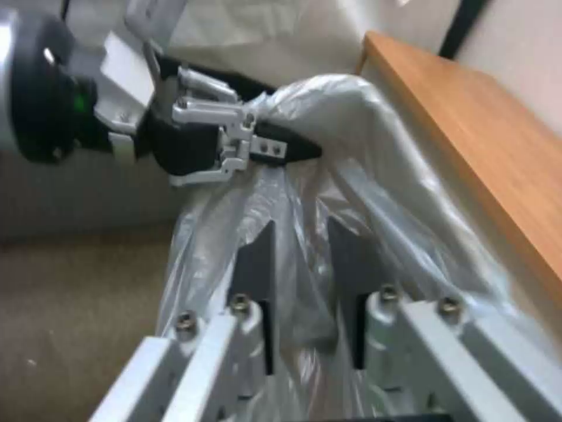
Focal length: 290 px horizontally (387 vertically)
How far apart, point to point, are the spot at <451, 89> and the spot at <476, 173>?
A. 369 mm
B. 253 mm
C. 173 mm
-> C. 173 mm
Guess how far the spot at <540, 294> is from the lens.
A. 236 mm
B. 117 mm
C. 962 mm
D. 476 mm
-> A. 236 mm
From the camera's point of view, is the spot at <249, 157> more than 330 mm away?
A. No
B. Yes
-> A. No
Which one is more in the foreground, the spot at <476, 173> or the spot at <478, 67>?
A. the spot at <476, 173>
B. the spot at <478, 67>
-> A. the spot at <476, 173>
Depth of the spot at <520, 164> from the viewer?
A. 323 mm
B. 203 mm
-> A. 323 mm
